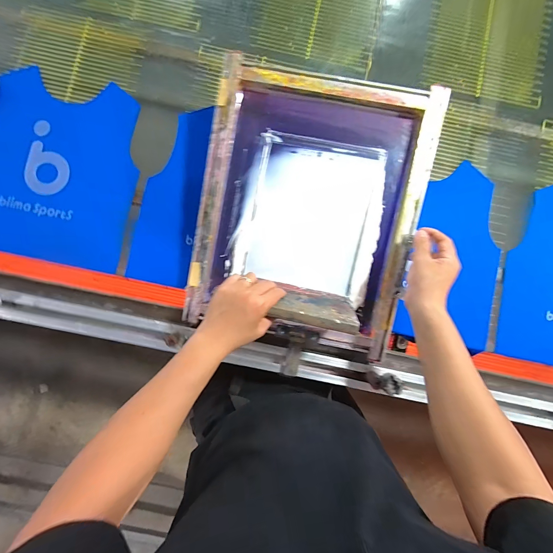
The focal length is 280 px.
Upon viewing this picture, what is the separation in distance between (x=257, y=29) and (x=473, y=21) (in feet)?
1.622

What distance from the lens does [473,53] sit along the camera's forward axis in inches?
24.50

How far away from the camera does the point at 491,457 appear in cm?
32.9

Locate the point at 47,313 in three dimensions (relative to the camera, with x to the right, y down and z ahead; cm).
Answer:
(-45.8, 7.4, 55.9)

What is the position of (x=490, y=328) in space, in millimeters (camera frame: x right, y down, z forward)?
(443, 107, 577)

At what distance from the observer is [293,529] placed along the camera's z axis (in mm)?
224

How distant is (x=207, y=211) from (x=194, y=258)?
9.3 centimetres

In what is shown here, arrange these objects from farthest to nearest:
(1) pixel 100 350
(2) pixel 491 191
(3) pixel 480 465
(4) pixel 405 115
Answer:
(1) pixel 100 350, (2) pixel 491 191, (4) pixel 405 115, (3) pixel 480 465

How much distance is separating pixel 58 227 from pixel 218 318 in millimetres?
438

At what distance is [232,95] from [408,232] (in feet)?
1.323

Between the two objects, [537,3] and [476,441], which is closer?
[476,441]

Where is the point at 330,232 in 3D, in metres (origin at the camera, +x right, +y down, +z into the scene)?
(0.104, -0.086, 0.542)

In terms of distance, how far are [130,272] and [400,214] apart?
0.548 meters

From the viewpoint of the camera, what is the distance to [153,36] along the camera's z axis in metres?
0.630

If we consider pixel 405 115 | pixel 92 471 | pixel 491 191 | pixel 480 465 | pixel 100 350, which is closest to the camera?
pixel 92 471

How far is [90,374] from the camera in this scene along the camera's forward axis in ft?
4.388

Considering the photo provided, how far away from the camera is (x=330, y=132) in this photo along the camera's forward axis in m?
0.522

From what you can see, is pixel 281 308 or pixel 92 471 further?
pixel 281 308

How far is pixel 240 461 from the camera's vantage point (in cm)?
32.5

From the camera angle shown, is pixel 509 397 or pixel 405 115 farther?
pixel 509 397

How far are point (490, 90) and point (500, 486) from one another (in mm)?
774

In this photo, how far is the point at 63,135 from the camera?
23.34 inches

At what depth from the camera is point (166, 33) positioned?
2.095 ft
